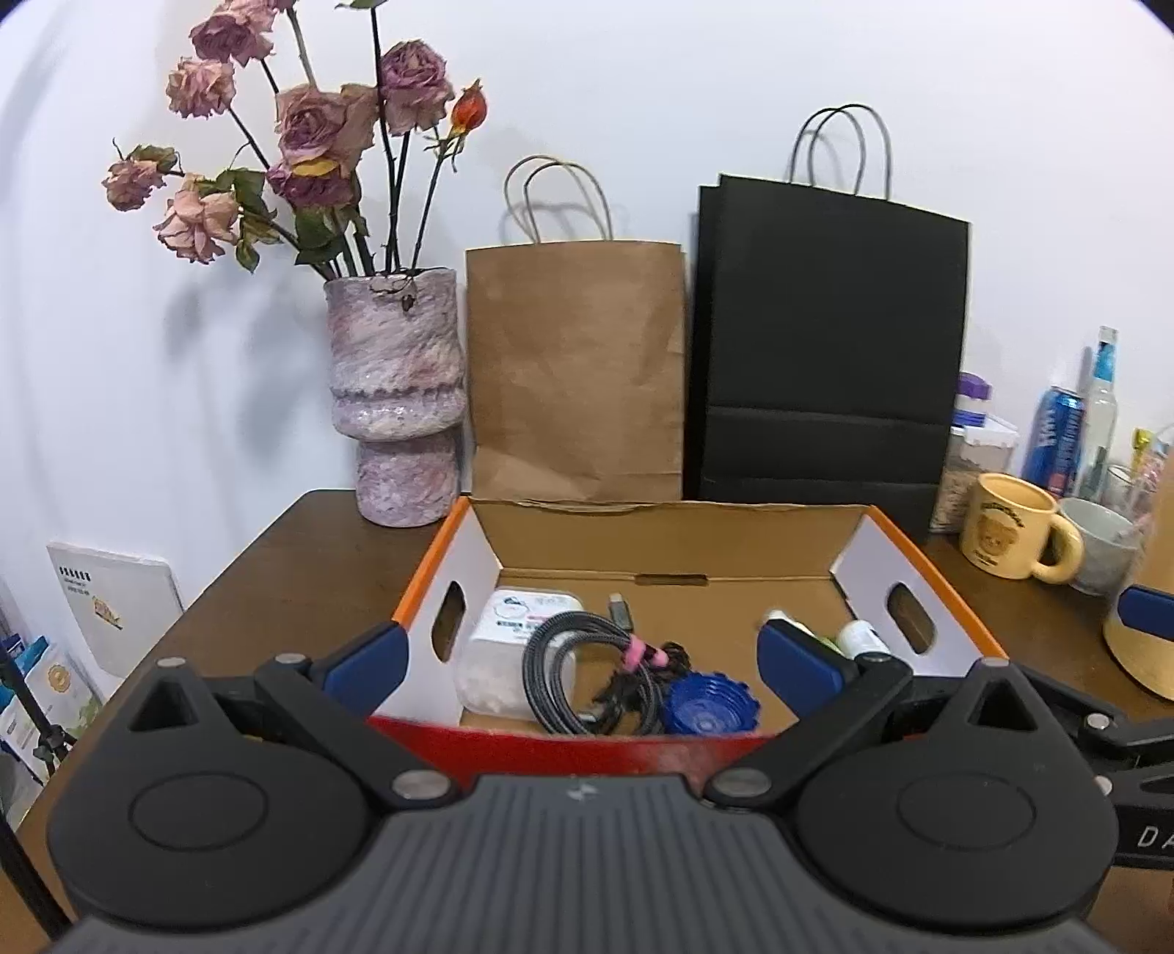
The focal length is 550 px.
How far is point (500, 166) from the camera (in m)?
0.48
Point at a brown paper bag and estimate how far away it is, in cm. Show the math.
Pixel: (577, 329)
Edge pixels: (468, 328), (682, 328)
Apparent span = 682 − 468 = 214 px
Real span ≈ 20.6 cm
Distance from the camera = focal length × real span / apparent span = 550 × 20.6 / 214 = 52.9 cm
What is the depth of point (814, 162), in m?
0.46
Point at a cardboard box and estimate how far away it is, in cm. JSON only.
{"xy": [698, 574], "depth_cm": 44.3}
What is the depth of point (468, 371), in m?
0.53
